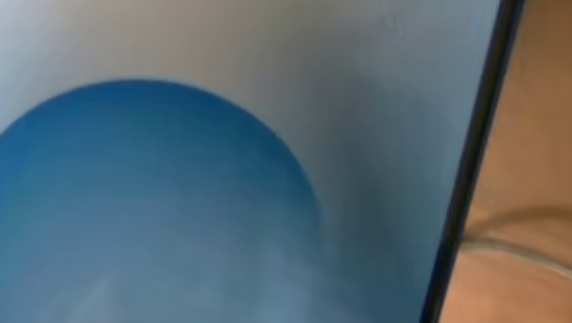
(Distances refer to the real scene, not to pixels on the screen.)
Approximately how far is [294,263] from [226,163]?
0.016 meters

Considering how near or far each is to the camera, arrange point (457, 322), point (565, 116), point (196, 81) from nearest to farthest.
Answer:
point (196, 81), point (565, 116), point (457, 322)

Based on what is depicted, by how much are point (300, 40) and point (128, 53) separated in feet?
0.063

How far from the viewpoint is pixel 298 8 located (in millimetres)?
71

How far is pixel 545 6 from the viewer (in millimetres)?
281

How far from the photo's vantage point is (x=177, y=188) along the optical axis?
7.6 centimetres

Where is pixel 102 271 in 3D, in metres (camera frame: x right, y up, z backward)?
(-0.023, -0.014, -0.078)

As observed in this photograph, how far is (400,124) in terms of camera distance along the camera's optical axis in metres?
0.077

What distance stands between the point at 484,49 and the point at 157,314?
0.050 m

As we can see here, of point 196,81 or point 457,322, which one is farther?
point 457,322

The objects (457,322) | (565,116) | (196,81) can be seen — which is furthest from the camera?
(457,322)

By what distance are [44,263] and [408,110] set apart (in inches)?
1.88

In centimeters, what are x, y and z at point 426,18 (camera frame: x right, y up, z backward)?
(1.4, 1.5, -7.3)

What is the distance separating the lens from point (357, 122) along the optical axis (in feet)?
0.251

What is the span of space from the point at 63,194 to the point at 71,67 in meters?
0.016

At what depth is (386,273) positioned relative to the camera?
0.277 ft

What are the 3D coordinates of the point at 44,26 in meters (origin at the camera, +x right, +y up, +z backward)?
(-0.026, 0.015, -0.067)

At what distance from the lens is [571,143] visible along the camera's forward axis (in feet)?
1.113

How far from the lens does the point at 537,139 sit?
0.330 meters

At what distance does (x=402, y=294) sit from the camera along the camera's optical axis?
0.086m

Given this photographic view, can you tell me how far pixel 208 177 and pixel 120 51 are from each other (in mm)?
18

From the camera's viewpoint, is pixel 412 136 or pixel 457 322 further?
pixel 457 322
